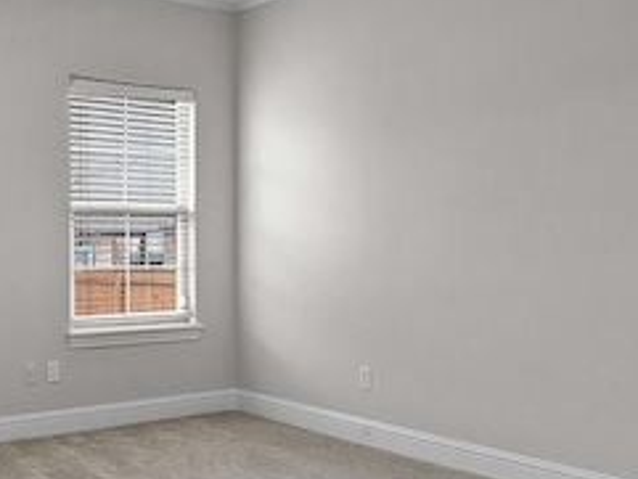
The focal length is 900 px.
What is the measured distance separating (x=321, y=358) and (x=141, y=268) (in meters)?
1.28

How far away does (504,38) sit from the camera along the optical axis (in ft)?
14.9

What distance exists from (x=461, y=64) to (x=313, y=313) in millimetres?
1717

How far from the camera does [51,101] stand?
16.9ft

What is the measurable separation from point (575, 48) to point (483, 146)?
638 millimetres

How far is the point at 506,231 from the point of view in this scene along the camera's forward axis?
4537 millimetres

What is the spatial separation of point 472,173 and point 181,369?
2.29 meters

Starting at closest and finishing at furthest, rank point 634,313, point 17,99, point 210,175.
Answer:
point 634,313 < point 17,99 < point 210,175

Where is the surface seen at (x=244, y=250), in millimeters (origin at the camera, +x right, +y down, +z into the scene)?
(-510, 72, 6005)

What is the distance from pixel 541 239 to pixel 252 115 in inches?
89.7

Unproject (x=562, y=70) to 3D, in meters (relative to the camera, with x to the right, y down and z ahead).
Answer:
(1.08, -0.77, 4.32)

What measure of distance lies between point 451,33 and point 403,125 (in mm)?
542

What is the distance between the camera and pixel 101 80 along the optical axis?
17.7ft

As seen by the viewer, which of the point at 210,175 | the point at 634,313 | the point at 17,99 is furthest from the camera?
the point at 210,175

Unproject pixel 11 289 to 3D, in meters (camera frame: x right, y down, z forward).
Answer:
(-1.76, 0.29, 4.97)

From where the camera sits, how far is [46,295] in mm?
5118

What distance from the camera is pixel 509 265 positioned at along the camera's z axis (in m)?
4.52

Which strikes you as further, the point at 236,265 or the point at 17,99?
the point at 236,265

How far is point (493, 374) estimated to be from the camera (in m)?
4.58

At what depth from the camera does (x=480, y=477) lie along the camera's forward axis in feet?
14.9

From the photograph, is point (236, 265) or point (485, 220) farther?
point (236, 265)

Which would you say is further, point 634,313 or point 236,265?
point 236,265

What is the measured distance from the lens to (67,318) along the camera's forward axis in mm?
5204
